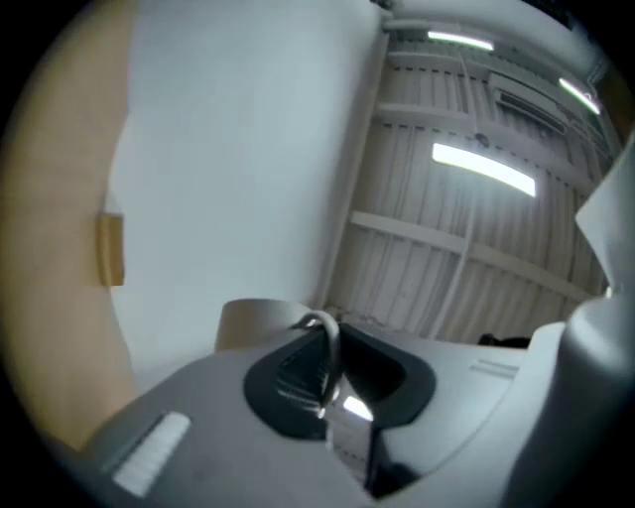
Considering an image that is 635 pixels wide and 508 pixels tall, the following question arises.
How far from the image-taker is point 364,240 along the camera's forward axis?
1775mm

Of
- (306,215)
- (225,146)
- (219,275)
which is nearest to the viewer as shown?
(225,146)

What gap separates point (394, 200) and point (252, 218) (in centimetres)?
155.9

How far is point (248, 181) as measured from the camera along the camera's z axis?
68.6cm

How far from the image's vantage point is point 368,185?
1.764m

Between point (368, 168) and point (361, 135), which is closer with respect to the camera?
point (361, 135)

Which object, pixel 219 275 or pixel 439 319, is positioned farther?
pixel 439 319

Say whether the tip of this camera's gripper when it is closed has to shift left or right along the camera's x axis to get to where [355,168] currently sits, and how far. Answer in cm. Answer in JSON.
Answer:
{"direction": "right", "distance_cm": 33.8}

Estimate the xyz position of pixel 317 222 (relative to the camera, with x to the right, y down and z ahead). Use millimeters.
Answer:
(-56, -259, 1343)

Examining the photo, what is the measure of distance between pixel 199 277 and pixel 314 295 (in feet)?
3.947

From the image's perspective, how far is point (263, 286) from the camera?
961mm

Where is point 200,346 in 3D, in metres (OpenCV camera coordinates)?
(-0.686, 0.535, 0.600)

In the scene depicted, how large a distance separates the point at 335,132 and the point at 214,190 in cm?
121.2

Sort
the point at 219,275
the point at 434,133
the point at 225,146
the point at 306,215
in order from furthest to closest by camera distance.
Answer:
the point at 434,133 → the point at 306,215 → the point at 219,275 → the point at 225,146

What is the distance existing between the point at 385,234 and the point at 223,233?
1587 millimetres

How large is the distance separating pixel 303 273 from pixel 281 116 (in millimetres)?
1202

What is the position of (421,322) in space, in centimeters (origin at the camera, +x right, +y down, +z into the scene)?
(110.5, 82.3, 142.0)

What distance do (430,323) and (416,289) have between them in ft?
1.463

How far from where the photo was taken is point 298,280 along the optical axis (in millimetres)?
1301

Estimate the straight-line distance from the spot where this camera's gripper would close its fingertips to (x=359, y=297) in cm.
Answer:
179.9

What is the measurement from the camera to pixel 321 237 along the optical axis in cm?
146.3

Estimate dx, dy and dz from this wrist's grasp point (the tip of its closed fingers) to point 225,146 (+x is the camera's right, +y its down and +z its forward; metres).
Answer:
(-0.458, -0.533, 0.412)

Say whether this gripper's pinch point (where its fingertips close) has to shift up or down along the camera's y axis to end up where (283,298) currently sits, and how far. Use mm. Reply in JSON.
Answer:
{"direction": "down", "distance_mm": 338}

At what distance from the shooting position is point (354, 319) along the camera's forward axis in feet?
5.869

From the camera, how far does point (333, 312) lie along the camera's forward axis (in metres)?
1.816

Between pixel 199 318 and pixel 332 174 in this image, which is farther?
pixel 332 174

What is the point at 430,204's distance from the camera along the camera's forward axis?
143.6cm
